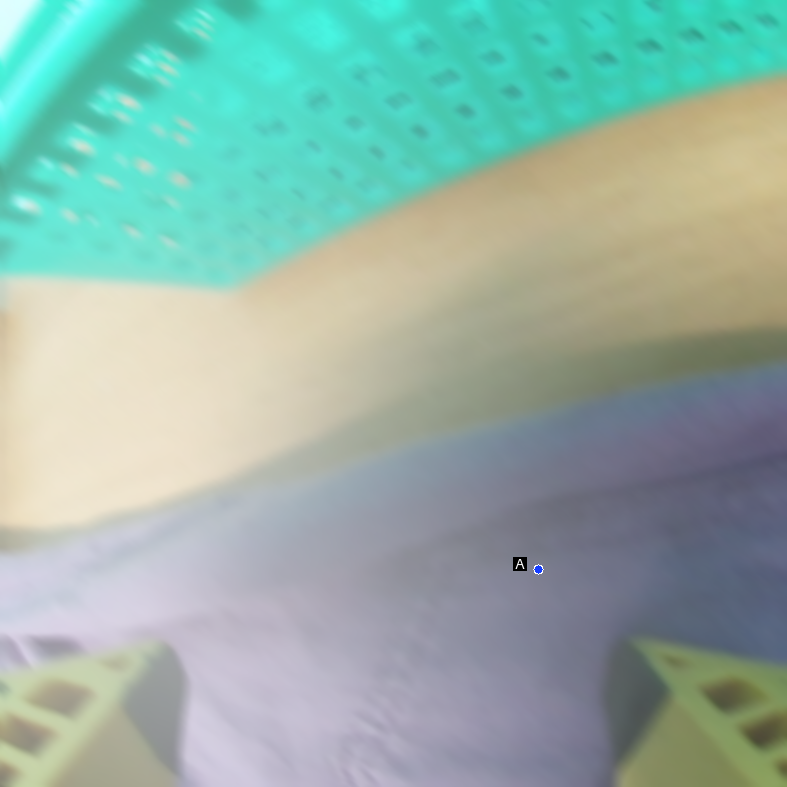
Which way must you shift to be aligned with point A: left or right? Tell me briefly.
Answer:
That's right.
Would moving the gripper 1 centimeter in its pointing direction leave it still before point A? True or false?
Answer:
True
